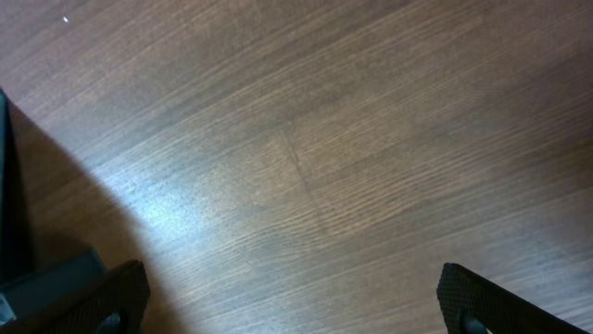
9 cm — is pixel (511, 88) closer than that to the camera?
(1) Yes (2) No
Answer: (2)
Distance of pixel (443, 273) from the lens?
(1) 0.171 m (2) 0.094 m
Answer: (2)
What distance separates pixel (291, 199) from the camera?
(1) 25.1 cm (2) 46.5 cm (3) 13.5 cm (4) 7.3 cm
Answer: (1)
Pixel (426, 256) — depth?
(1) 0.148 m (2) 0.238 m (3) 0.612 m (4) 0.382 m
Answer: (2)
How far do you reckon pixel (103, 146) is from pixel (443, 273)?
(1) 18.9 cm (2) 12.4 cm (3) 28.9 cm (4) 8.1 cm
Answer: (3)
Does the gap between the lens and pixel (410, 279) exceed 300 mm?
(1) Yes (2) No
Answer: (2)
